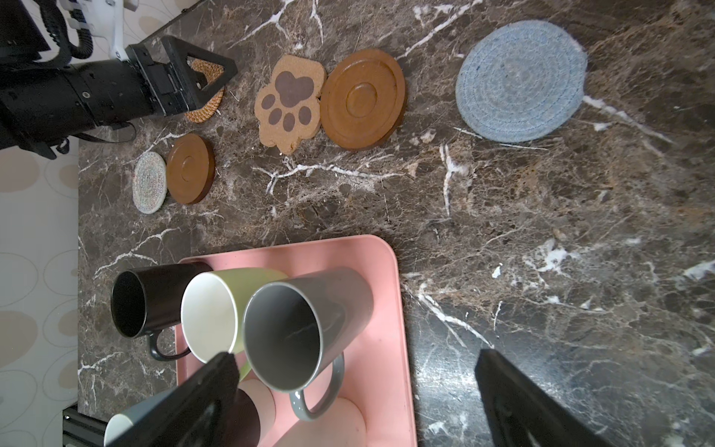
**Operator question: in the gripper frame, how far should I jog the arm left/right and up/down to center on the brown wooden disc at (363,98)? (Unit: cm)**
right by 1.1 cm; up by 7.6 cm

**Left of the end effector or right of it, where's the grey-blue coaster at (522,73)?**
right

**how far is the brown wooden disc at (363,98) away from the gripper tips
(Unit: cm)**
27.8 cm

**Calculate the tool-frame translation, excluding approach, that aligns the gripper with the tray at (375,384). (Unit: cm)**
right by 2.3 cm; down by 19.1 cm

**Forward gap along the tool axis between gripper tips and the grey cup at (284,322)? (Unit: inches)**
4.6 in

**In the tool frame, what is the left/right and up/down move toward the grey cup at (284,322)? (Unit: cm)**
left by 6.9 cm; down by 10.3 cm

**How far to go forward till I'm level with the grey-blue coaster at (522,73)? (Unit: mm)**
206 mm

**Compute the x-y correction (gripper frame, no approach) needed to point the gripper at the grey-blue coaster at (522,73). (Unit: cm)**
right by 15.9 cm; up by 9.9 cm

